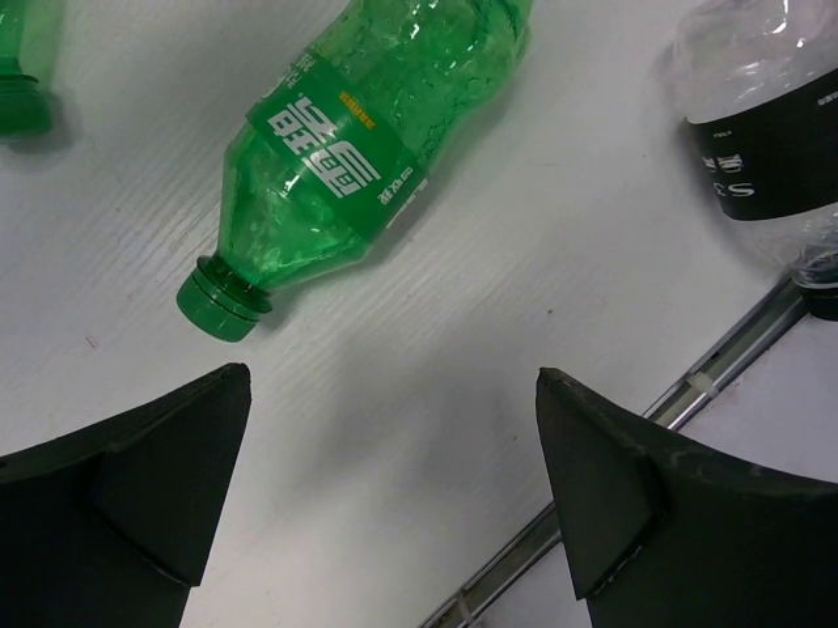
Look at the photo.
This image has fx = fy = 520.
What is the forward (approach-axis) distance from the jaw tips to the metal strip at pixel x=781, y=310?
About 7.1 centimetres.
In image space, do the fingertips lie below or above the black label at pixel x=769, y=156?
The fingertips appear below the black label at pixel x=769, y=156 in the shot.
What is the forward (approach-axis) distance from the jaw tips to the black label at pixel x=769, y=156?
About 7.4 centimetres.
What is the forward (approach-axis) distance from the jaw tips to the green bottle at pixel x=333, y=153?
About 5.7 centimetres.
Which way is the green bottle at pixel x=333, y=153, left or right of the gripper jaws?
Easy: left.
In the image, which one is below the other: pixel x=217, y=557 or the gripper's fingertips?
In the image, pixel x=217, y=557 is below the gripper's fingertips.
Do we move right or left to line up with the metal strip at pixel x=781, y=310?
That's right.
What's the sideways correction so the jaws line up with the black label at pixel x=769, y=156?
Approximately 12.9 centimetres to the right.
